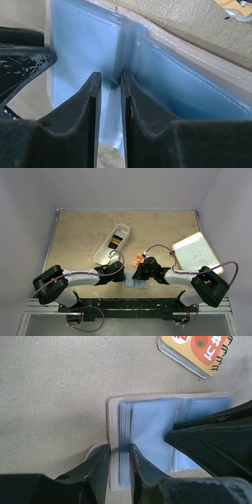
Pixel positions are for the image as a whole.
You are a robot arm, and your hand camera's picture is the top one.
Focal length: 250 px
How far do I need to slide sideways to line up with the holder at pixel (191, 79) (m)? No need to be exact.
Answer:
right: 0.04 m
